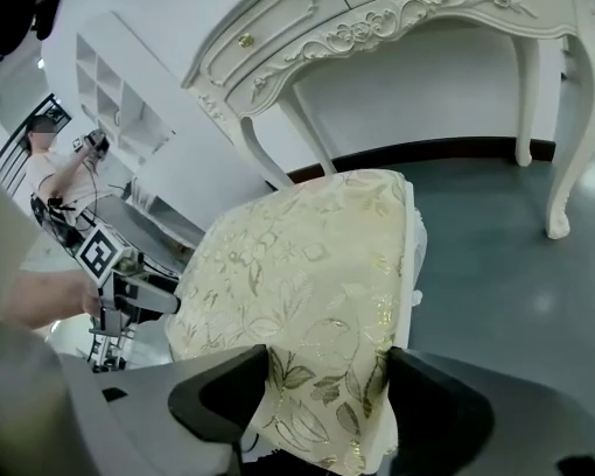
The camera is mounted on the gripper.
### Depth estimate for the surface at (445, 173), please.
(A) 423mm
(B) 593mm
(B)

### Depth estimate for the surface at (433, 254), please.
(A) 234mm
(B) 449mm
(B)

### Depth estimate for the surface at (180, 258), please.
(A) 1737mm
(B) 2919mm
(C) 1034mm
(A)

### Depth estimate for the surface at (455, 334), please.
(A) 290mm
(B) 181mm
(A)

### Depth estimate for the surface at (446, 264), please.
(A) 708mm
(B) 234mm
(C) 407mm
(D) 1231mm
(C)

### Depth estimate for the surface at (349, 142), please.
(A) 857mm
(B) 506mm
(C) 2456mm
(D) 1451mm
(A)

